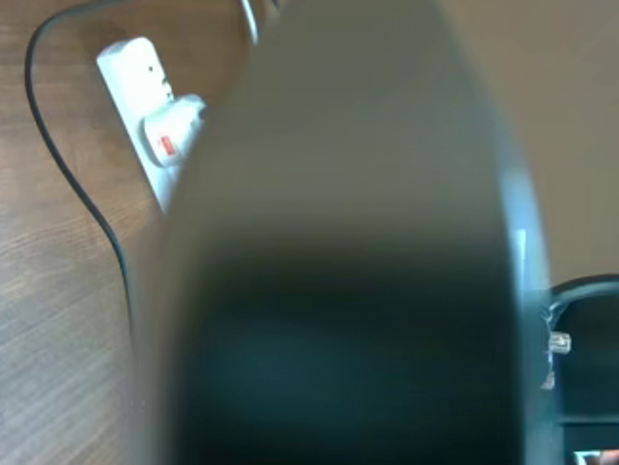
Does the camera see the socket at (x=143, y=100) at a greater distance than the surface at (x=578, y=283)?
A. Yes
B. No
A.
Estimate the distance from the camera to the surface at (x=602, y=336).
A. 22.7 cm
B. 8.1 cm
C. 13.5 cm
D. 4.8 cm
A.
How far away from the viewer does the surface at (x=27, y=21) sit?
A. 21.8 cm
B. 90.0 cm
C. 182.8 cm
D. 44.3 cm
D.
